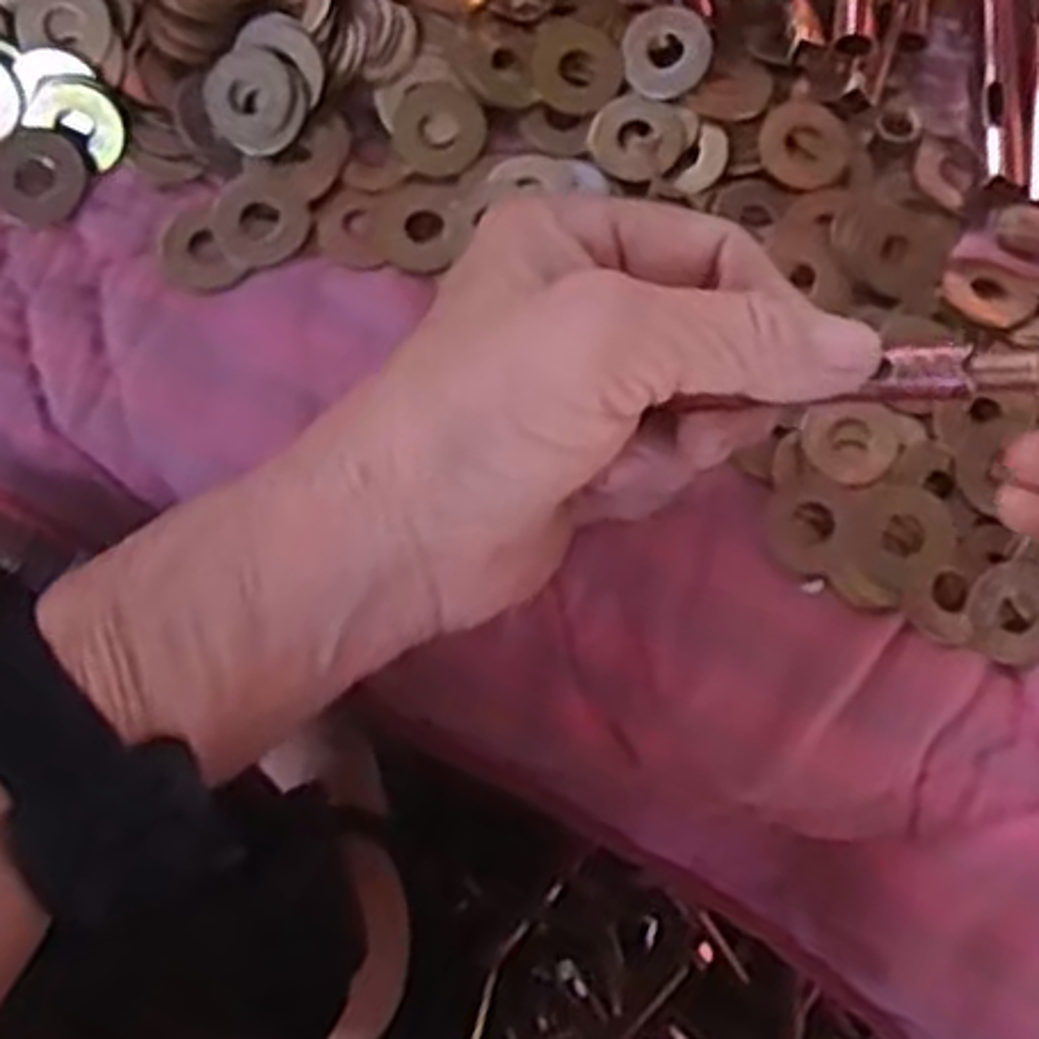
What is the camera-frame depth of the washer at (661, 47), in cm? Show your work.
Edges: (666, 4), (666, 104)
Physical size parallel to the image plane ≈ 2.7 cm
Size in pixels = 104 - 4 = 100 px
Focal length ≈ 1420 px
Distance = focal length * physical size / size in pixels = 1420 * 2.7 / 100 = 38.3 cm
